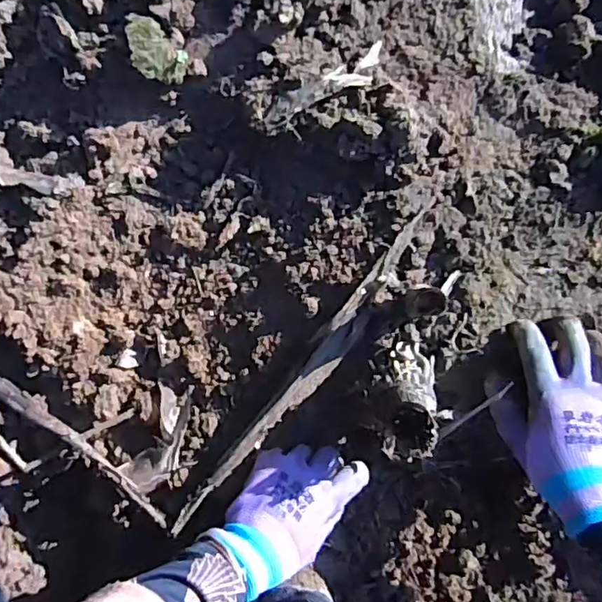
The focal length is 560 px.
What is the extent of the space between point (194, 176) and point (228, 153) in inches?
1.65

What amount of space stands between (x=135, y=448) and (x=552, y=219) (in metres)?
0.444

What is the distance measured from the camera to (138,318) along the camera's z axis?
1.791 ft

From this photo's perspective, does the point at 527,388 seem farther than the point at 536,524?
No

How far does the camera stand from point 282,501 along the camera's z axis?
457 mm

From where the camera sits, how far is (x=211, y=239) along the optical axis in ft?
1.755

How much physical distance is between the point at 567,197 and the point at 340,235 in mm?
211

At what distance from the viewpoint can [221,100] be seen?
53.6cm

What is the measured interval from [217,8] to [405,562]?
55.2cm

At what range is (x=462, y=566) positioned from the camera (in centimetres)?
52.7

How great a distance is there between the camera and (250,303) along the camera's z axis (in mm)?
524

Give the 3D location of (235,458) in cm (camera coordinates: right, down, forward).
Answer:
(-5.9, 14.1, 49.5)

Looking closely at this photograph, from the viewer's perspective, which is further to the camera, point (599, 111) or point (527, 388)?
point (599, 111)

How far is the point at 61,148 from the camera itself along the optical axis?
53.9 cm

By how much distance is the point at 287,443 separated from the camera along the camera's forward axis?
531mm

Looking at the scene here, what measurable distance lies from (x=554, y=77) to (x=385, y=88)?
169 millimetres

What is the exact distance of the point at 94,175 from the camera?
0.537 metres

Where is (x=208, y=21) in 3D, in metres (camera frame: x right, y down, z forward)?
(-0.084, -0.255, 0.510)

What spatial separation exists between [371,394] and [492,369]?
111mm

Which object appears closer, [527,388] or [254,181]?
[527,388]

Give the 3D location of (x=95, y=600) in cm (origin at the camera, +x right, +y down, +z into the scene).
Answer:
(-13.5, 19.7, 36.1)
